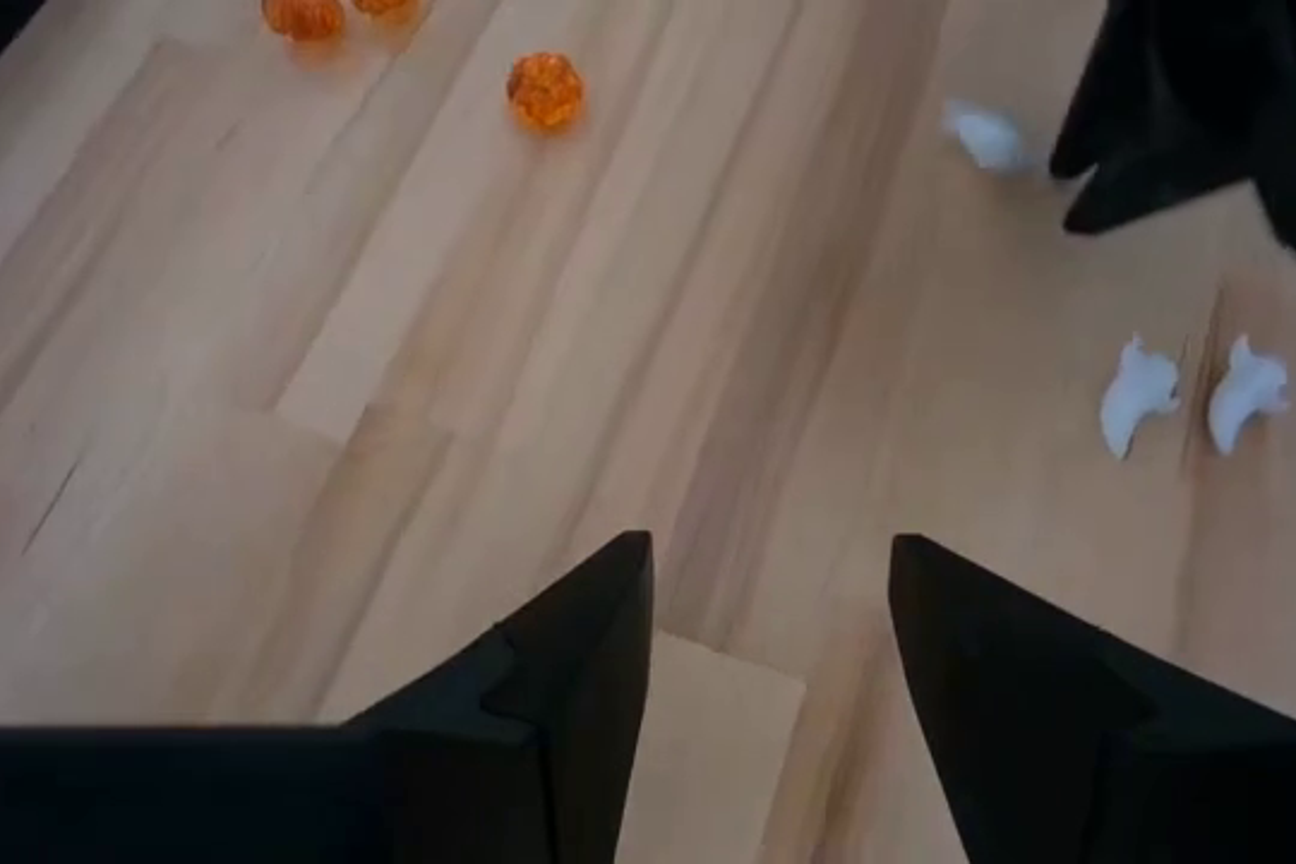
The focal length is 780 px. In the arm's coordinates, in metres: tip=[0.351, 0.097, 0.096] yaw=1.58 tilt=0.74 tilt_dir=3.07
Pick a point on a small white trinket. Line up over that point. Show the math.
Small white trinket: at (1138, 394)
Where the gripper would land: (731, 656)
Error right in the picture ≈ 0.120 m
Error up in the picture ≈ 0.073 m
Picture right, in the arm's axes = (cos(yaw), sin(yaw)) = (cos(1.58), sin(1.58)) = (-0.009, 1.000)
Picture up, in the arm's axes = (-sin(yaw), cos(yaw)) = (-1.000, -0.009)
Move = error right · picture right + error up · picture up = 0.120 · (-0.009, 1.000) + 0.073 · (-1.000, -0.009) = (-0.074, 0.119) m
Goal = tip + move = (0.351, 0.097) + (-0.074, 0.119) = (0.277, 0.216) m
Length of the move = √((-0.074)² + 0.119²) = 0.140 m
Already lined up (within 0.02 m)? 0.140 ≥ 0.02, so no
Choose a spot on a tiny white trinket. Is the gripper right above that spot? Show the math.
Tiny white trinket: at (985, 130)
Where the gripper would land: (731, 656)
Error right in the picture ≈ 0.088 m
Error up in the picture ≈ 0.170 m
Picture right, in the arm's axes = (cos(yaw), sin(yaw)) = (cos(1.58), sin(1.58)) = (-0.009, 1.000)
Picture up, in the arm's axes = (-sin(yaw), cos(yaw)) = (-1.000, -0.009)
Move = error right · picture right + error up · picture up = 0.088 · (-0.009, 1.000) + 0.170 · (-1.000, -0.009) = (-0.171, 0.086) m
Goal = tip + move = (0.351, 0.097) + (-0.171, 0.086) = (0.180, 0.183) m
Length of the move = √((-0.171)² + 0.086²) = 0.191 m
Lined up (within 0.02 m)? 0.191 ≥ 0.02, so no
